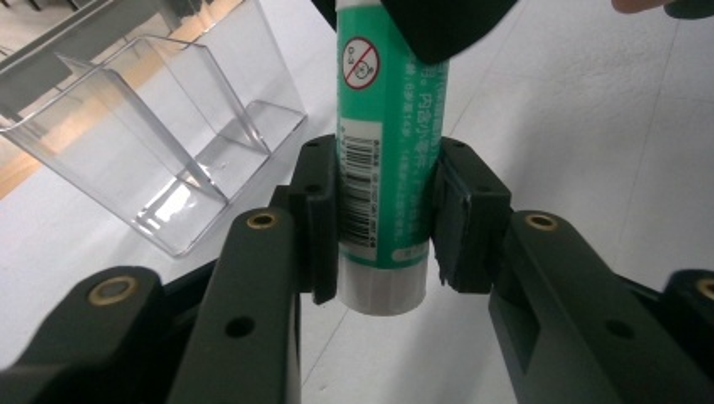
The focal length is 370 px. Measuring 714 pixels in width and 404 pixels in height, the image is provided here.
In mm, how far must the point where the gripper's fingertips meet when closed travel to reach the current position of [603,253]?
112

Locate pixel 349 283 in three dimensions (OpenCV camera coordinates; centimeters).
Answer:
(-0.2, 1.8, 8.2)

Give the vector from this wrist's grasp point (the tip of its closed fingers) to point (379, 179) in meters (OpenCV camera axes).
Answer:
(0.000, 0.000, -0.033)

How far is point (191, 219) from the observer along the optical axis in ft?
0.665

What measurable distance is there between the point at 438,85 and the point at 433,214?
0.027m

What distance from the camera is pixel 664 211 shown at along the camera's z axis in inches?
6.18

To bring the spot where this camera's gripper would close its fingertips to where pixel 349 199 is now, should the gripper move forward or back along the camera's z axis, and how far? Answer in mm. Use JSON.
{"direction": "back", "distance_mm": 30}

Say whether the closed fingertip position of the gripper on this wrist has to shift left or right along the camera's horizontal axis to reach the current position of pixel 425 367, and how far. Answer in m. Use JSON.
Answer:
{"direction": "right", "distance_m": 0.022}

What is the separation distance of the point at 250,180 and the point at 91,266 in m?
0.107

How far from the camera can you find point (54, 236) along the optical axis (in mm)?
243

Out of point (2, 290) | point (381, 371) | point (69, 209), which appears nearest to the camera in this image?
point (381, 371)

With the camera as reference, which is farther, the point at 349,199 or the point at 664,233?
the point at 664,233

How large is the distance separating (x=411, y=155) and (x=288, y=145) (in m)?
0.178

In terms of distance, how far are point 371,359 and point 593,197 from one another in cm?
12.5

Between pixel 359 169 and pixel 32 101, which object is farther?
pixel 32 101

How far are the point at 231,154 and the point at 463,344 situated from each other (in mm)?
156

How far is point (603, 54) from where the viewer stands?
0.731 feet

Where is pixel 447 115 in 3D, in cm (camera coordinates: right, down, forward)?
(5.5, -5.3, 22.3)

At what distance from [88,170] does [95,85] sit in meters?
0.035

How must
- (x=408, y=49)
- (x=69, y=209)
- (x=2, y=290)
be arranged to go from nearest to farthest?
1. (x=408, y=49)
2. (x=2, y=290)
3. (x=69, y=209)

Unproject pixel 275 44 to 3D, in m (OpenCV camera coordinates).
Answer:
(-0.047, -0.091, 0.209)

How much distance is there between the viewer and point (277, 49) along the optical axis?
0.695ft

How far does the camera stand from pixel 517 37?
252 millimetres

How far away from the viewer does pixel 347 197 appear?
0.254 feet

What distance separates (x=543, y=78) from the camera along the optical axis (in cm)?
22.3

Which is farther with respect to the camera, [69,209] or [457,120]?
[69,209]

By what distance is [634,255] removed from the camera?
0.149 m
